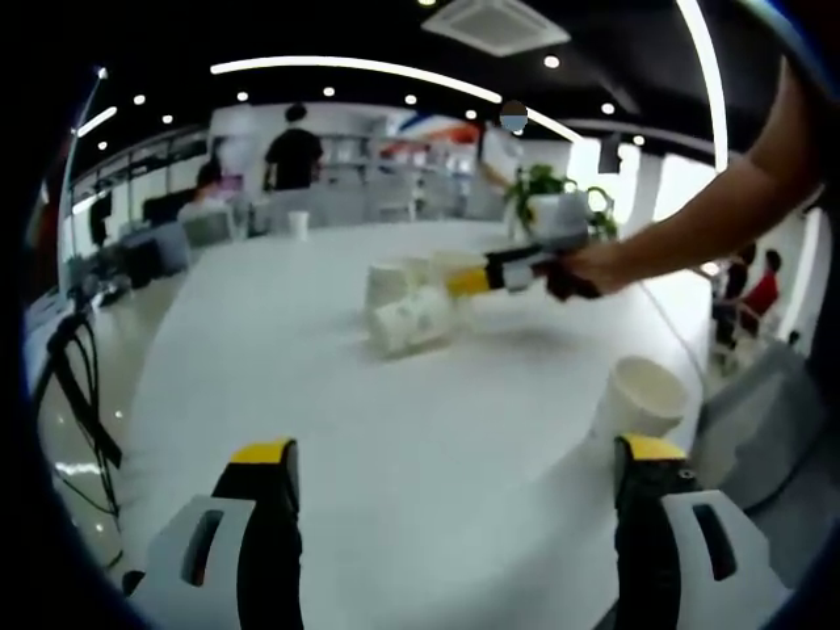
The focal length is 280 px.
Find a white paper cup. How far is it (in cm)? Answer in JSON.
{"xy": [418, 320], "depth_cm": 31.6}
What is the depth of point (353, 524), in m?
0.147
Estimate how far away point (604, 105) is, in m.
2.625
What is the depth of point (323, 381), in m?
0.271
